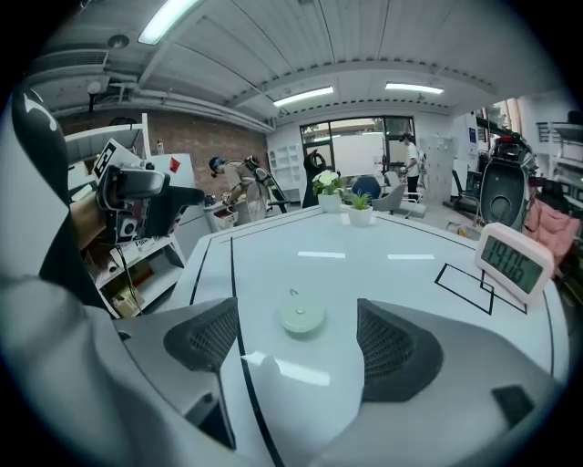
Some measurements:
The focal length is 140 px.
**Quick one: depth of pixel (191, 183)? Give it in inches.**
56.9 in

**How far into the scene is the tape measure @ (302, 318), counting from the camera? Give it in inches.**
5.6 in

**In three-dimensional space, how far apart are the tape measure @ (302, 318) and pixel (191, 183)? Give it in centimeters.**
195.0 cm

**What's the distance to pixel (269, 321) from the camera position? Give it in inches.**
5.8 in

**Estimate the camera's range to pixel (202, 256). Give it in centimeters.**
32.3 cm

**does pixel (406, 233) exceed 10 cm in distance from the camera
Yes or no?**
Yes

